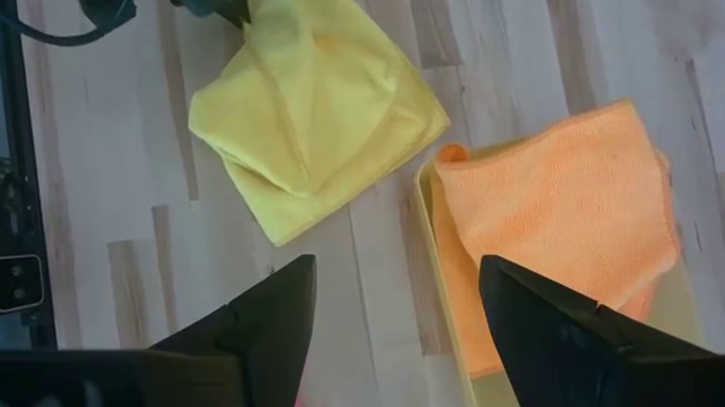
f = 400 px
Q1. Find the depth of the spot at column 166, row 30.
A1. 36.7 cm

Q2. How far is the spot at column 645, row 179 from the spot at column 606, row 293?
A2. 8.7 cm

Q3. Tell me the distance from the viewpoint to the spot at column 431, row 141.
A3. 36.3 cm

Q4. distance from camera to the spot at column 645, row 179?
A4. 28.1 cm

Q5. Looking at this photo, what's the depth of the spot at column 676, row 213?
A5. 37.2 cm

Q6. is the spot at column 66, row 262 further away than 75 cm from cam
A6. no

